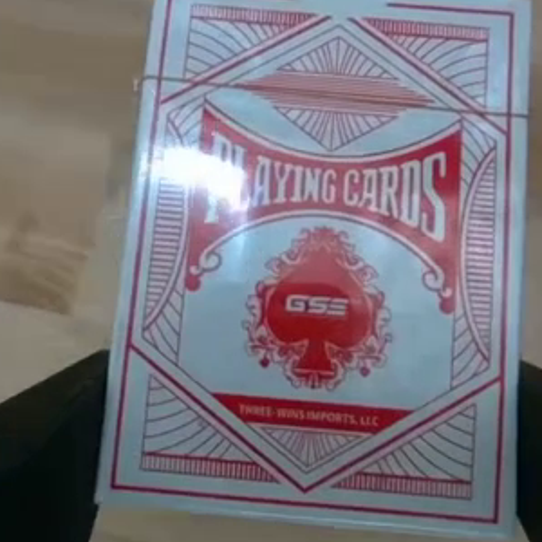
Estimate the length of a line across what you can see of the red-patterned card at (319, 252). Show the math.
True span ~ 6.6 cm
Edges: (128, 237), (519, 269)
Apparent span = sqrt((519 - 128)**2 + (269 - 237)**2) = 392 px
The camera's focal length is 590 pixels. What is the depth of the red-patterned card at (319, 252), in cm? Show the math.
Depth = focal length * true span / apparent span = 590 * 6.6 / 392 = 9.9 cm
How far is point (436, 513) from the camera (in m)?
0.091
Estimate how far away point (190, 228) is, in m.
0.100
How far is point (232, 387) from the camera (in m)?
0.096
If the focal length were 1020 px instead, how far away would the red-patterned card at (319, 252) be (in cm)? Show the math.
Depth = focal length * true span / apparent span = 1020 * 6.6 / 392 = 17.2 cm
